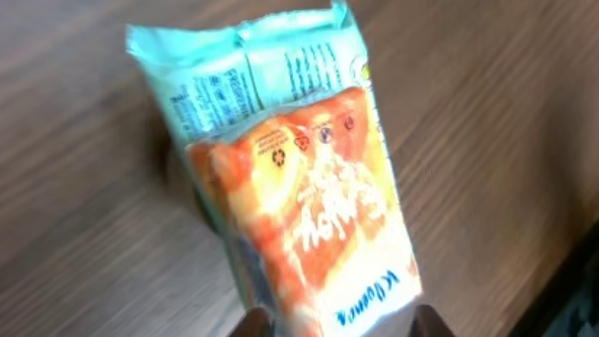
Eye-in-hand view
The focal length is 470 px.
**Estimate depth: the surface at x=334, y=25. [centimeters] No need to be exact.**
16cm

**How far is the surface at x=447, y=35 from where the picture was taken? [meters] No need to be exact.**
0.32m

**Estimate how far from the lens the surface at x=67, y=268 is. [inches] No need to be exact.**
9in

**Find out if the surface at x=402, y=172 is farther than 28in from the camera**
no

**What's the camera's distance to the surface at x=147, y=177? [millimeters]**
244mm

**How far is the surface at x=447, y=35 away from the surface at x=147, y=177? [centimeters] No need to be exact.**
22cm

